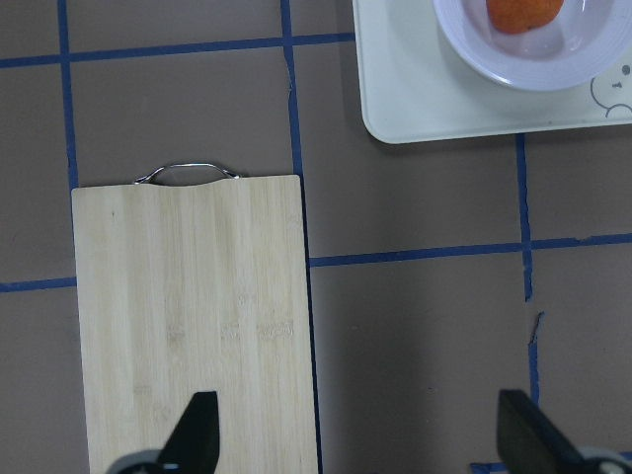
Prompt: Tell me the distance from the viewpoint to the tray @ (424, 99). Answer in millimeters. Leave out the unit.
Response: 492

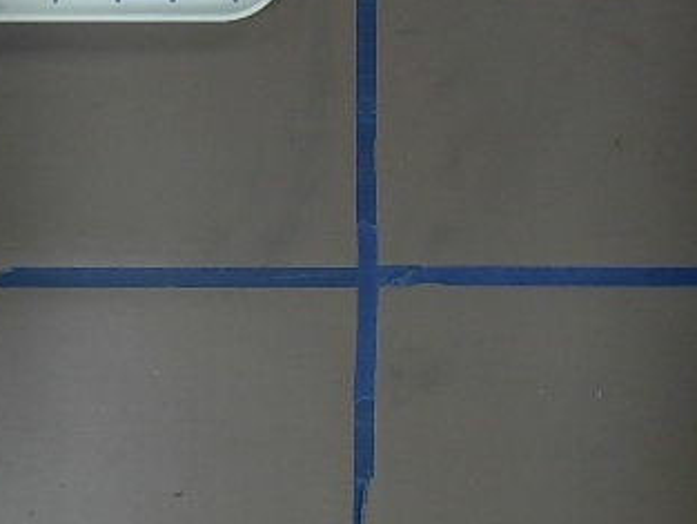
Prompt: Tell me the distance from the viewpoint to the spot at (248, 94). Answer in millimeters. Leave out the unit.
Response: 507

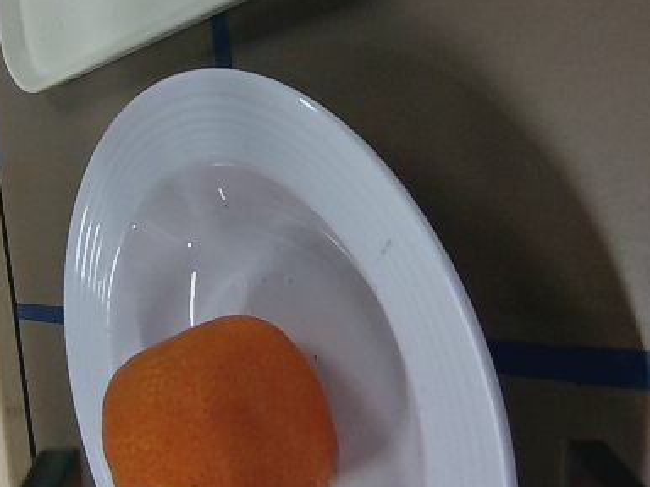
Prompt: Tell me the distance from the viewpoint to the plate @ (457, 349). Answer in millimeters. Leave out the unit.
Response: 191

